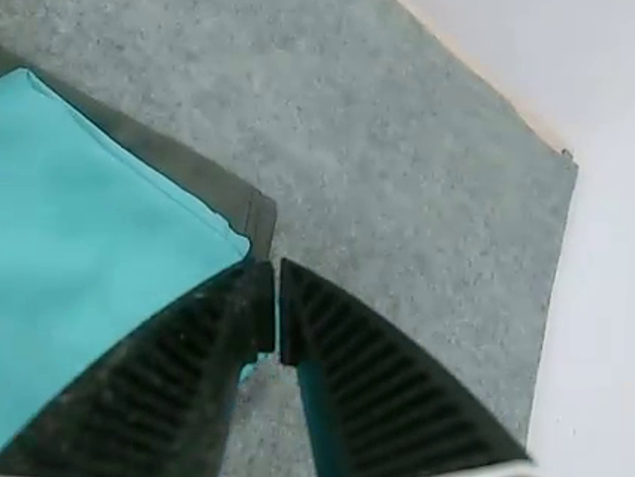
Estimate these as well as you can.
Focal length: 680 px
**Question:** Calculate the distance from pixel (138, 228) to pixel (29, 383). Measure in cm. Tell me briefly.
**Answer:** Looks like 8.2 cm.

**Question:** Is pixel (138, 228) farther from the camera than pixel (311, 301), or is it the other way around? Tell me briefly.
**Answer:** The more distant is pixel (138, 228).

**Question:** how far away is pixel (434, 316) from the camera in this shot
Measure in cm. Tell me briefly.
**Answer:** Maybe 48.1 cm.

**Question:** between pixel (184, 223) and pixel (596, 0) which is further from camera
Tell me briefly.
**Answer:** Farther: pixel (596, 0)

**Question:** Please determine how far apart pixel (596, 0) and pixel (434, 316) are. Measure in cm. Tell me briefly.
**Answer:** approx 37.4 cm

**Question:** What's the depth to pixel (29, 383) (cm)? Tell me briefly.
**Answer:** Pixel (29, 383) sits about 28.1 cm away.

